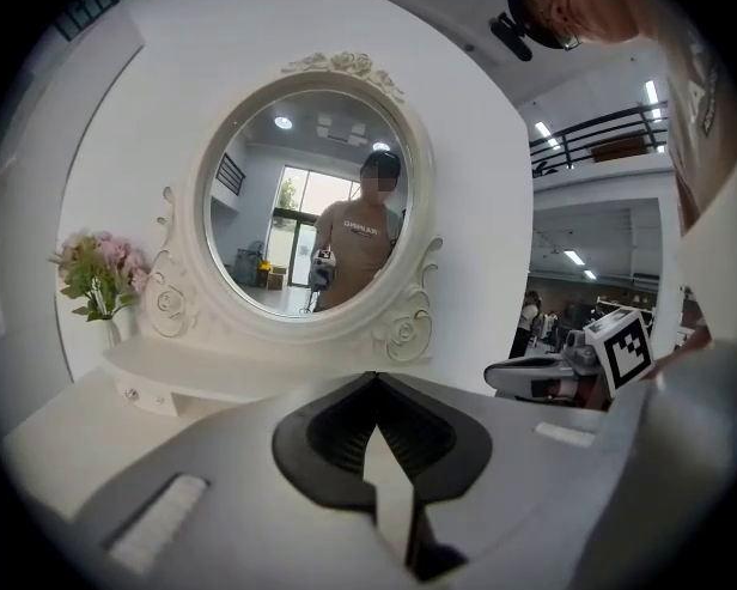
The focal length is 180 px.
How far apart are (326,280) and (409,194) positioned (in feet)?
0.89

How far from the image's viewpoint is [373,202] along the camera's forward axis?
370mm

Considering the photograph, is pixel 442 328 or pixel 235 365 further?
pixel 442 328

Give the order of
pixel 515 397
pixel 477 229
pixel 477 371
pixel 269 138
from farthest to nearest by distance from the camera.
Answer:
pixel 477 371, pixel 477 229, pixel 269 138, pixel 515 397

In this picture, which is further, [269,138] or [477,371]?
[477,371]

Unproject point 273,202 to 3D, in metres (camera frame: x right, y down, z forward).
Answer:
(-0.195, -0.187, 0.321)

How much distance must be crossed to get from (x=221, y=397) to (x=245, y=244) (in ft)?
1.05

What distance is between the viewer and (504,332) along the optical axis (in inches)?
24.70

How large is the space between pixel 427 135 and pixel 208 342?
2.213 feet

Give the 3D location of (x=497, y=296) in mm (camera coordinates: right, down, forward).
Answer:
(462, 7, 567)

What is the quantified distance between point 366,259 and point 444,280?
0.23 metres

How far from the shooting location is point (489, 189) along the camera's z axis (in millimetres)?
477

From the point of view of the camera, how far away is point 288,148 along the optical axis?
0.993 ft

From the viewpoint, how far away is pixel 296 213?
33.8 cm

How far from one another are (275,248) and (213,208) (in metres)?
0.16

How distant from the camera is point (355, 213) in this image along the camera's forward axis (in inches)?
14.49

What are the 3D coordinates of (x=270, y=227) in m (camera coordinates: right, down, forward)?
(-0.198, -0.134, 0.329)

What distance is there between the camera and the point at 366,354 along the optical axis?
0.40 metres

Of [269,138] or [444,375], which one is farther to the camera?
[444,375]

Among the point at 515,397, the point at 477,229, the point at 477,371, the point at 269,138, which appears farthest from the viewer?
the point at 477,371

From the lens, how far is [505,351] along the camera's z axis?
661 millimetres

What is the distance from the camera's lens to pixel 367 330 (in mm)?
387

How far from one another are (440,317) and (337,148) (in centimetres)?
49.9
